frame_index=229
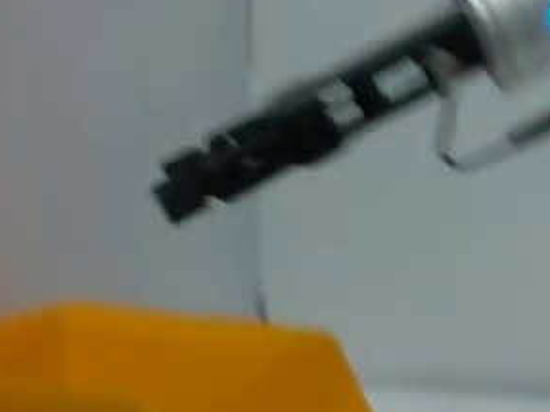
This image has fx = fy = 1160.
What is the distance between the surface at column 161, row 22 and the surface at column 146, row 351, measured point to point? 27.6cm.
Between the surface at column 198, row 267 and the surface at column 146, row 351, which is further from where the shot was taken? The surface at column 198, row 267.
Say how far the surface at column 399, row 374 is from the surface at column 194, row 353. 35.4cm.
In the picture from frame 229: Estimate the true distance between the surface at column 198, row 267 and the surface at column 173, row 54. 15.8cm.
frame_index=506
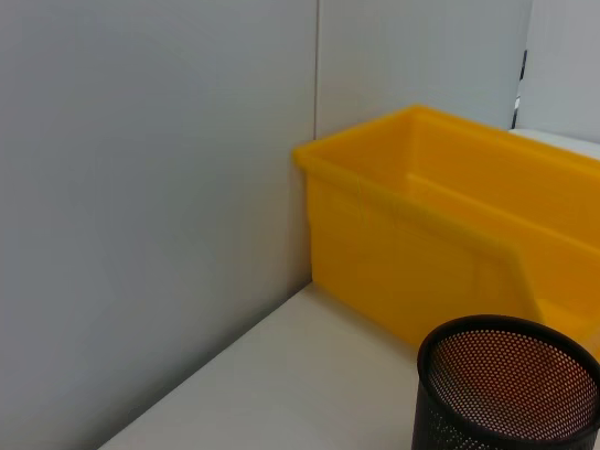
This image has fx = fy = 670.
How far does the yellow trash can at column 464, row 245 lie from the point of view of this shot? 39.8cm.
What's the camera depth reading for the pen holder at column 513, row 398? 35.8cm.
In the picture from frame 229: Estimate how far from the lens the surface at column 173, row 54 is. 82.1cm.
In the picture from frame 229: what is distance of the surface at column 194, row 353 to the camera 60.4cm.
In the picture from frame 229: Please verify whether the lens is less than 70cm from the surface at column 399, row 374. No.
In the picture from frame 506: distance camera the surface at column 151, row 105 36.7cm.
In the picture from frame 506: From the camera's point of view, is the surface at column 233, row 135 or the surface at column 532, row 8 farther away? The surface at column 532, row 8.
